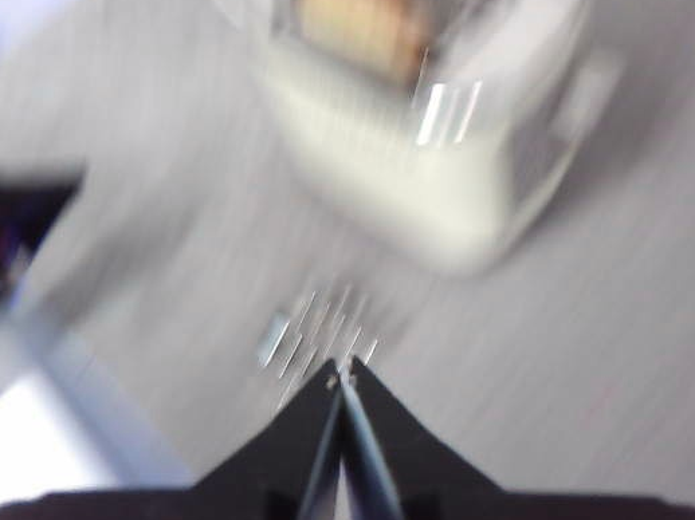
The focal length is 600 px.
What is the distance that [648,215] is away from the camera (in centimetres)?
50.7

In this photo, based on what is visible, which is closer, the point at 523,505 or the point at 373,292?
the point at 523,505

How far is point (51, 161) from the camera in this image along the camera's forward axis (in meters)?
0.737

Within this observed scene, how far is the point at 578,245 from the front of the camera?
1.667 feet

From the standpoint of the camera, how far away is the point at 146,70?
777 millimetres

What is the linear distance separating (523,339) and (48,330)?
455mm

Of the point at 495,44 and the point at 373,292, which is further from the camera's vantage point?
the point at 373,292

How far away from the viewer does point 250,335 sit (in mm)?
546

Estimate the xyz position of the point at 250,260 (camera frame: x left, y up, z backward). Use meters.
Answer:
(0.095, -0.001, -0.588)

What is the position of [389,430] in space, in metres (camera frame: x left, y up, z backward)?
(-0.007, -0.027, -0.096)

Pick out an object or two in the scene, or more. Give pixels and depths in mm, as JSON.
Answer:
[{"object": "rack", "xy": [319, 318], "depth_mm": 537}, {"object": "toaster", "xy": [440, 138], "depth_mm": 397}, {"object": "bread", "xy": [360, 12], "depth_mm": 438}]

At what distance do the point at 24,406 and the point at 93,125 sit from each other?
0.357 meters

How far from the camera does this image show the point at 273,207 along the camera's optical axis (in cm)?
61.4

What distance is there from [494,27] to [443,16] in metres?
0.037

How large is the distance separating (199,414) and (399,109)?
307mm

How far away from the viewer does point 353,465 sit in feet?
0.358

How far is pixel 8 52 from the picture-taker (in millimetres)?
875

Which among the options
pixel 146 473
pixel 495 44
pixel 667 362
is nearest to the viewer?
pixel 495 44
